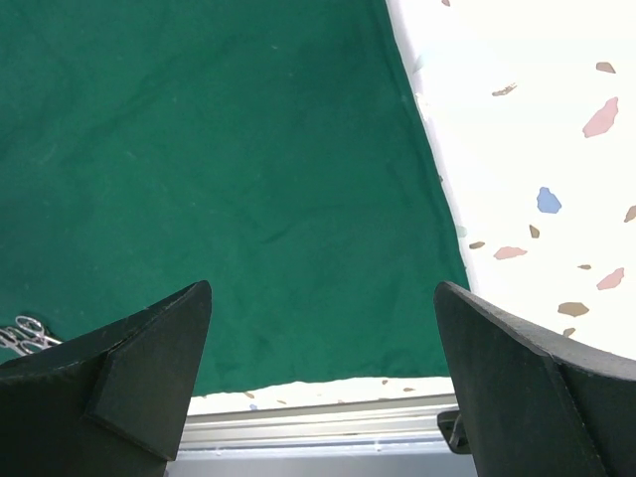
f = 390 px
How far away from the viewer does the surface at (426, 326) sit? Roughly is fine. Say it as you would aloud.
Thirty-two centimetres

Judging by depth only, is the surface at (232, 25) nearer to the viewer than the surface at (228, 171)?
Yes

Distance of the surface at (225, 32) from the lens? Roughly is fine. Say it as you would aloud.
Twenty-one centimetres

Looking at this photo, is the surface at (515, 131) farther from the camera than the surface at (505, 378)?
Yes

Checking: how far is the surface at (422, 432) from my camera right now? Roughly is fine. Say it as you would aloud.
Forty-two centimetres

